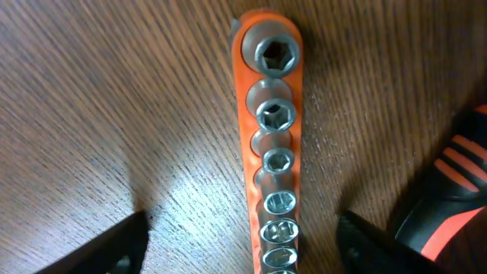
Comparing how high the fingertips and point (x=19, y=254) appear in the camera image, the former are higher.
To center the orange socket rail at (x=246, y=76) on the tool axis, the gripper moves 0.002 m right and 0.059 m up.
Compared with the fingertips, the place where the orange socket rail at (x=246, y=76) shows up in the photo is higher.
